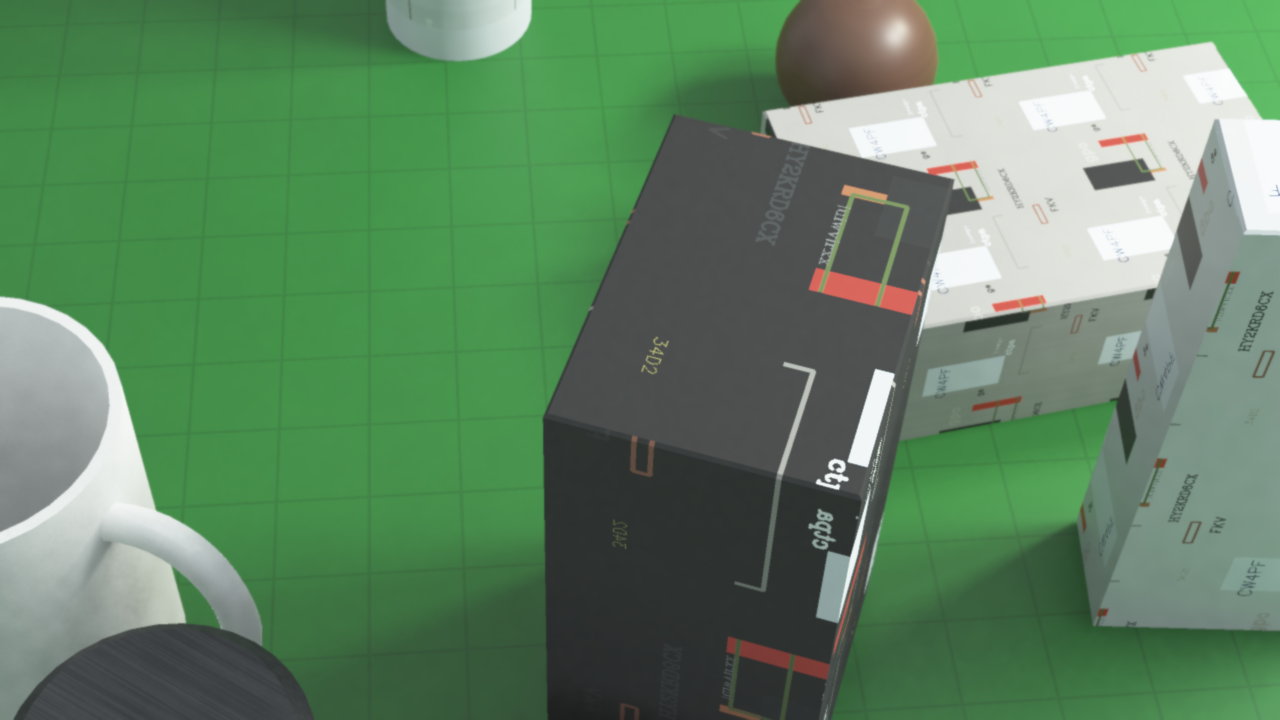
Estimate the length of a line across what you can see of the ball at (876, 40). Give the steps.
Physical size ≈ 5.4 cm
Edge pixels: (775, 56), (933, 32)
Size in the image = sqrt((933 - 775)^2 + (56 - 32)^2) = 160 px
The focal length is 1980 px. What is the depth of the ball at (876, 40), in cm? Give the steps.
Depth = focal length * physical size / size in the image = 1980 * 5.4 / 160 = 66.8 cm
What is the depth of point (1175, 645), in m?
0.58
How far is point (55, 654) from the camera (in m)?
0.50
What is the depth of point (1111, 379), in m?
0.62
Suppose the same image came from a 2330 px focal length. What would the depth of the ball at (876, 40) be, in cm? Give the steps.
Depth = focal length * physical size / size in the image = 2330 * 5.4 / 160 = 78.6 cm
